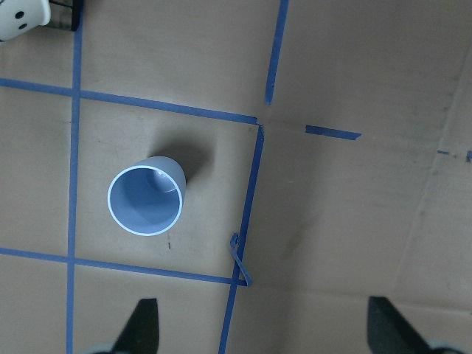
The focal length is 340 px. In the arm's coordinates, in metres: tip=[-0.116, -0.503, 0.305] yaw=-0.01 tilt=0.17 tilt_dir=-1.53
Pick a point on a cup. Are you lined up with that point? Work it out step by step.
Cup: at (146, 193)
Going straight down, the gripper lands at: (244, 158)
Offset right in the image ~ -0.130 m
Offset up in the image ~ -0.040 m
Image right, in the arm's axes = (cos(yaw), sin(yaw)) = (cos(-0.01), sin(-0.01)) = (1.000, -0.010)
Image up, in the arm's axes = (-sin(yaw), cos(yaw)) = (0.010, 1.000)
Move = offset right * image right + offset up * image up = -0.130 * (1.000, -0.010) + (-0.040) * (0.010, 1.000) = (-0.130, -0.039) m
New position = tip + move = (-0.116, -0.503) + (-0.130, -0.039) = (-0.246, -0.542) m
Length of the move = sqrt((-0.130)**2 + (-0.039)**2) = 0.136 m
Lined up (within 0.02 m)? 0.136 >= 0.02, so no
